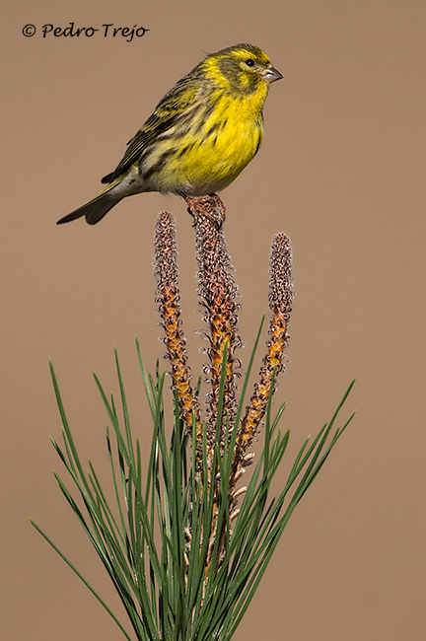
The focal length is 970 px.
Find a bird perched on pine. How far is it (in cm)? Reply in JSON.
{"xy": [194, 133], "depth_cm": 39.4}
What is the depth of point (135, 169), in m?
0.421
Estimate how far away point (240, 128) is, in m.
0.389
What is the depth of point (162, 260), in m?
0.276
